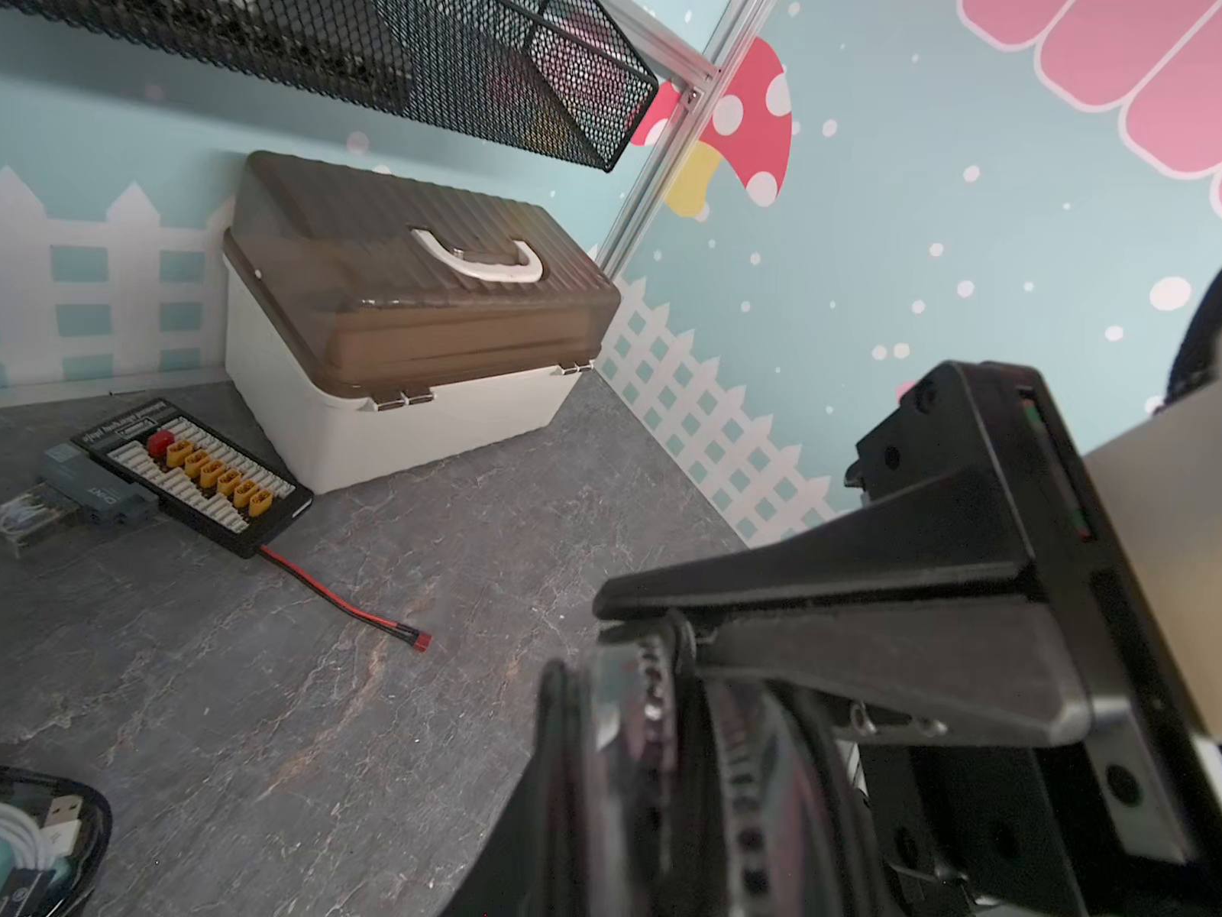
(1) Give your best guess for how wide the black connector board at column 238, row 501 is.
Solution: Approx. 0.072 metres
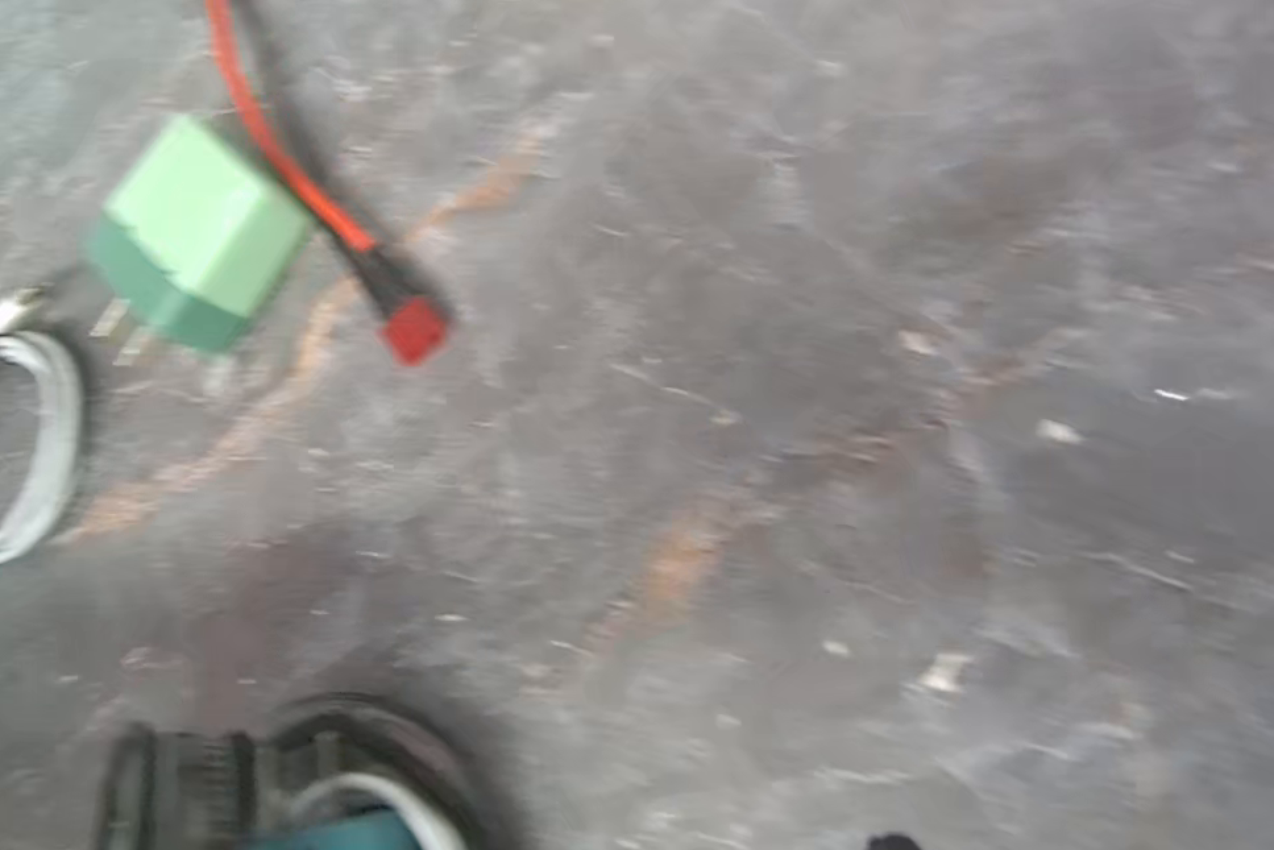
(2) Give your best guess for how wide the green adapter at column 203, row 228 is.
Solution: Approx. 0.046 metres
